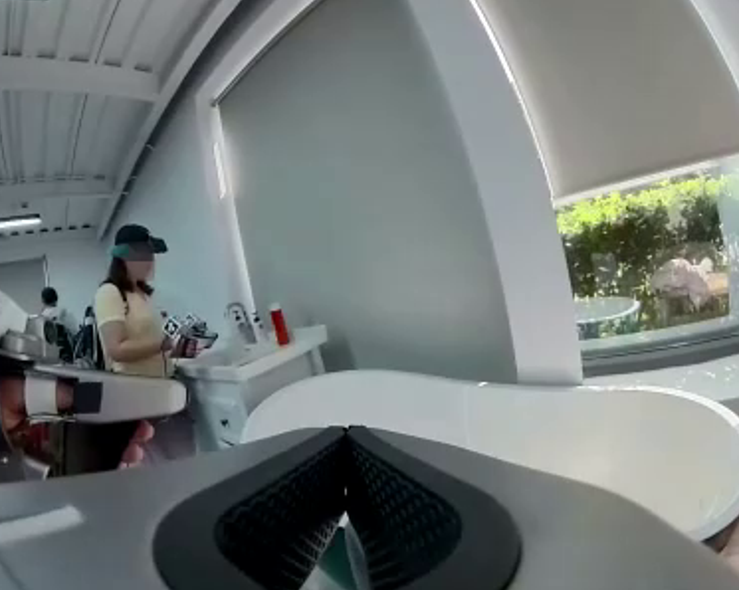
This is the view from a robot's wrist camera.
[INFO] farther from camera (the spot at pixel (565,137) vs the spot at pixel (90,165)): The spot at pixel (90,165)
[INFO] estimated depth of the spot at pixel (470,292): 1115 mm
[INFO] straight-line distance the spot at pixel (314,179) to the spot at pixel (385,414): 1151 mm
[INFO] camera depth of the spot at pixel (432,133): 1063 mm
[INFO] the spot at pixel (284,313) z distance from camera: 1728 mm
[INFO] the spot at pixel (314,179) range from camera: 1423 mm
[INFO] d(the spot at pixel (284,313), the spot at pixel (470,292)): 1095 mm
